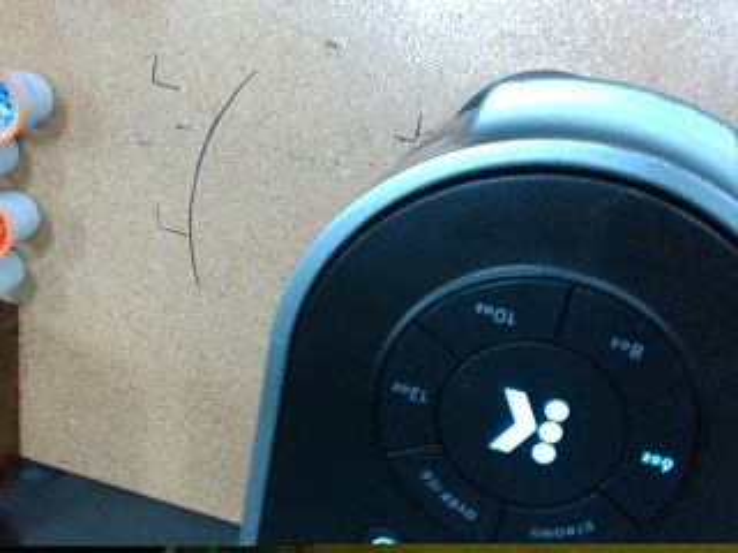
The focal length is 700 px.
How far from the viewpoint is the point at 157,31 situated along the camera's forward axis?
462 mm

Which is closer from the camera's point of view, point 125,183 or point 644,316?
point 644,316

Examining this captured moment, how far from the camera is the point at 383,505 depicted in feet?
0.54

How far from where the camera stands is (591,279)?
13.8cm

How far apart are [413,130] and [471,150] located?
0.32 meters

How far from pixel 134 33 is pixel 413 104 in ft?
0.62

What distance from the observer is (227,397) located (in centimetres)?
53.9

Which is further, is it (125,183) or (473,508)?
(125,183)

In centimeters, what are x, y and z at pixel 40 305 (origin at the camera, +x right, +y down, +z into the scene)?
(-26.3, 2.3, 54.9)

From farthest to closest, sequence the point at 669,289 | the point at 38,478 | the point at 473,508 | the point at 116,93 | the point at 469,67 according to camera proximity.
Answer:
the point at 38,478 → the point at 116,93 → the point at 469,67 → the point at 473,508 → the point at 669,289

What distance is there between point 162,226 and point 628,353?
422 mm

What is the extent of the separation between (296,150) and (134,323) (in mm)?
189

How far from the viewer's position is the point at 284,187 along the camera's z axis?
0.48 m

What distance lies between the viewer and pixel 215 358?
530 mm

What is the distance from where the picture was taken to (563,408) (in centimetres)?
14.7

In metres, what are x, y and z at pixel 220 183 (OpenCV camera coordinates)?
(-0.110, -0.063, 0.486)

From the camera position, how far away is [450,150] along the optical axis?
0.457 feet

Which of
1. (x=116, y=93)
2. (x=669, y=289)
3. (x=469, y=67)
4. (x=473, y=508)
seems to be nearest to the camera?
(x=669, y=289)

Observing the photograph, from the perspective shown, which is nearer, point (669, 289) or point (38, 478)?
point (669, 289)

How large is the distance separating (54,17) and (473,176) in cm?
43.9

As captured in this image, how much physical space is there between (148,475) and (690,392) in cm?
52.3

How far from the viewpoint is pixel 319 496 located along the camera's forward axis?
0.551 feet

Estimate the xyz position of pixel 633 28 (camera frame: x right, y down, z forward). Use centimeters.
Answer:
(14.3, -14.0, 40.2)
